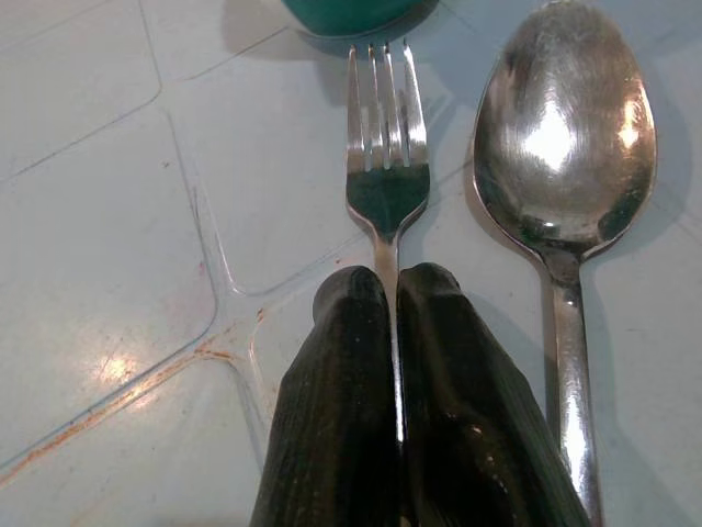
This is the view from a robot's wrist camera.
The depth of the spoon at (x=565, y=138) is 10.5 cm.
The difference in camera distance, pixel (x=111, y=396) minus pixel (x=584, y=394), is 2.3 cm.
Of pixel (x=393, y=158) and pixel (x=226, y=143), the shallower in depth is pixel (x=393, y=158).
